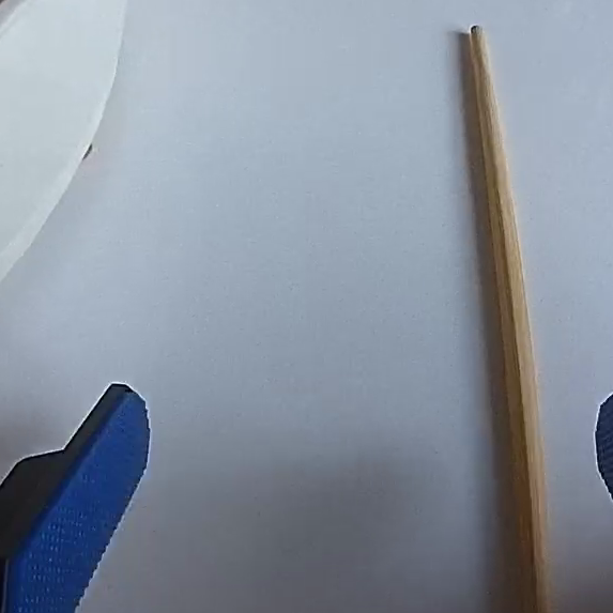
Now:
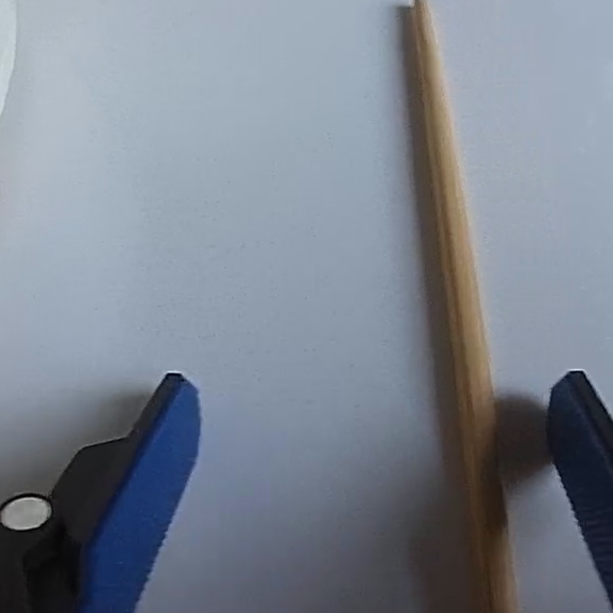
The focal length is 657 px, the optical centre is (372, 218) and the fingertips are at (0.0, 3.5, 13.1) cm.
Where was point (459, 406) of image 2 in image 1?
[509, 408]
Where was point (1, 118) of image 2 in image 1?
[98, 127]
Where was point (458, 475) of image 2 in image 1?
[506, 471]
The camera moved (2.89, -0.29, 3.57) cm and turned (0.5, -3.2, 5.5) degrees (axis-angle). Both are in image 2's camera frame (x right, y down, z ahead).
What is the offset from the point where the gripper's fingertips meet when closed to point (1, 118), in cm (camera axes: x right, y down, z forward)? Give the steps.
Same point in image 1: (98, 127)
Lens distortion: too large to triangulate
Depth by eye ≈ 17.0 cm
Right of the camera ≈ -10.9 cm
Down from the camera ≈ -3.0 cm
Offset = (right, down, depth) - fingertips = (-10.9, -3.0, 17.0) - (0.0, 3.5, 13.1) = (-10.9, -6.5, 3.9) cm
Is that point where the fingertips would close? no
